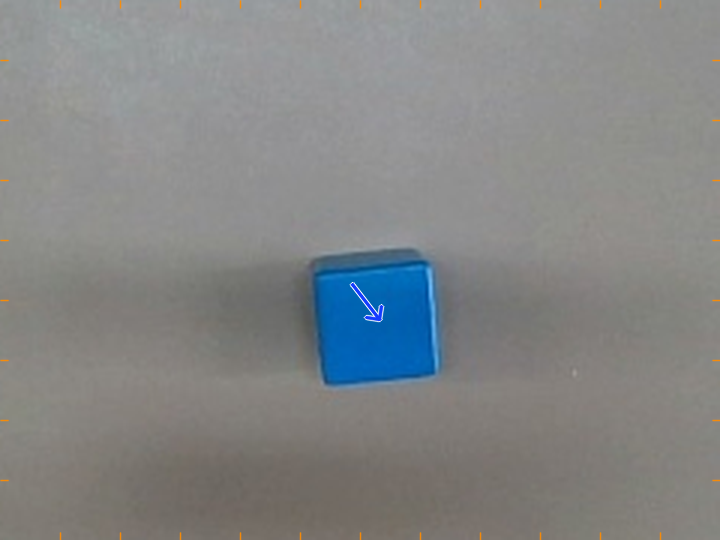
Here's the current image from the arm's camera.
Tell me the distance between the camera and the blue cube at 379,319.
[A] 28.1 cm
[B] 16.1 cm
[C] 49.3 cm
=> C
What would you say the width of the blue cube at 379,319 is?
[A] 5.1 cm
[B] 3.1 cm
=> A
